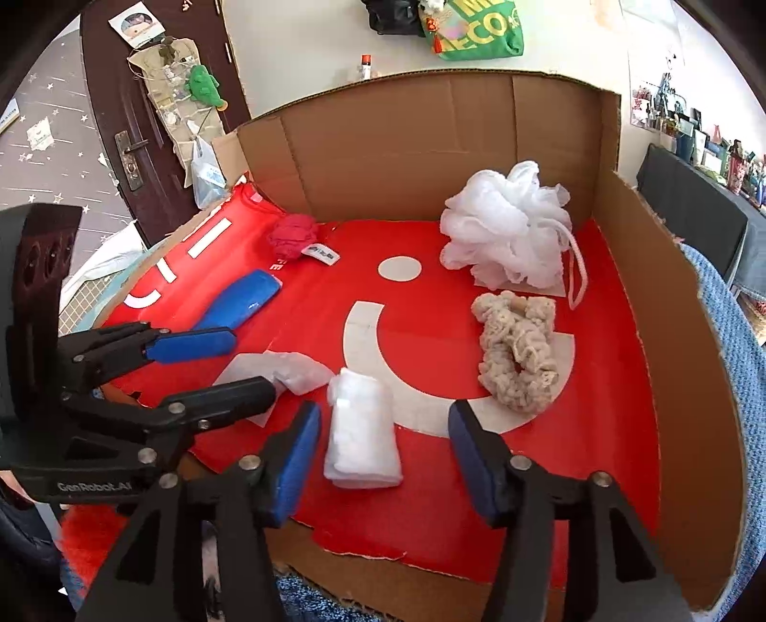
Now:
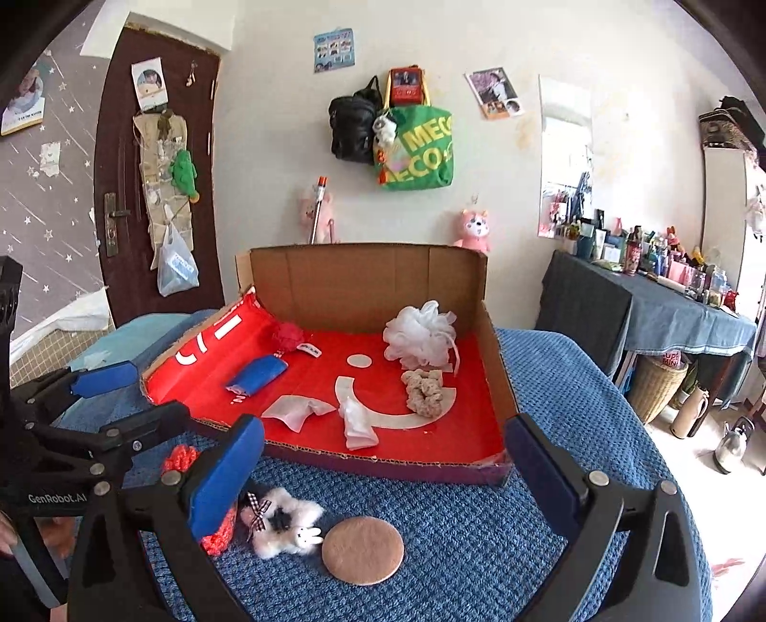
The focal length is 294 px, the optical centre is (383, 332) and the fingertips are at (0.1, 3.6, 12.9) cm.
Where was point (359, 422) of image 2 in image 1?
[360, 434]
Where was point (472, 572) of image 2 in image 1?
out of view
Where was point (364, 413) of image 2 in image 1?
[382, 399]
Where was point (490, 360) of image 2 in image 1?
[651, 273]
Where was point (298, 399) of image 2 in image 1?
[263, 361]
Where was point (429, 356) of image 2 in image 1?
[527, 265]
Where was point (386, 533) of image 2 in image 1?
out of view
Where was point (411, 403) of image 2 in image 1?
[489, 377]
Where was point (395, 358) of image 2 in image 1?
[462, 265]
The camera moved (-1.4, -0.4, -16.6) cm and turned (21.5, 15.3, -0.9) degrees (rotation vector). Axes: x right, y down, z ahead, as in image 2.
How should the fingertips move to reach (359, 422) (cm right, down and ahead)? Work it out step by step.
In image 1: (360, 434)
Lens distortion: small
Without the rotation = (360, 434) rotated by (-21.5, -15.3, 0.9) degrees = (256, 598)
Disparity in y = 598 - 422 = 176 px
Pixels from centre = 598 - 332 = 266 px
Depth = (focal length · move down - pixels from centre · move ahead) / disparity = (294 · (-0.4) - 266 · (-16.6)) / 176 = (-117.6 - (-4415.6)) / 176 = 4298 / 176 = 24.4 cm
Right of the camera ≈ -2.0 cm
Down from the camera ≈ 7.8 cm
From the fingertips = (right, down, depth) - fingertips = (-2.0, 7.8, 24.4) - (0.1, 3.6, 12.9) = (-2.1, 4.2, 11.5) cm
Would closing now pinch that exact spot? no
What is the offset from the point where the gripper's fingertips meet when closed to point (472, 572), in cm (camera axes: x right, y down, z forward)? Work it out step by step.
In image 1: out of view, so can't triangulate
Depth by eye ≈ 13.6 cm
Right of the camera ≈ 5.8 cm
Down from the camera ≈ 15.6 cm
From the fingertips = (right, down, depth) - fingertips = (5.8, 15.6, 13.6) - (0.1, 3.6, 12.9) = (5.7, 12.0, 0.7) cm
Would closing now pinch that exact spot? no
